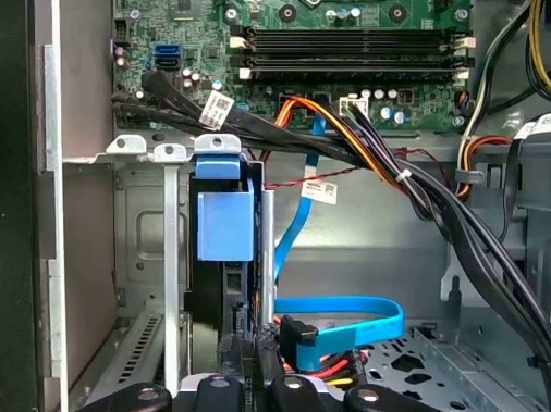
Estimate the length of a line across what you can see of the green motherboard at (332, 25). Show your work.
Actual size ≈ 23.8 cm
Edge pixels: (117, 25), (468, 25)
Apparent size = 468 − 117 = 351 px
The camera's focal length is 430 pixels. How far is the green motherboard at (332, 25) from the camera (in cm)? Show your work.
Distance = focal length × actual size / apparent size = 430 × 23.8 / 351 = 29.2 cm
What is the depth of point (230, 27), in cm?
27.4
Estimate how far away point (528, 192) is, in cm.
23.2
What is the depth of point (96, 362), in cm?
24.3
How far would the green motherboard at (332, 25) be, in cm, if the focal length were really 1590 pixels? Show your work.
Distance = focal length × actual size / apparent size = 1590 × 23.8 / 351 = 107.8 cm
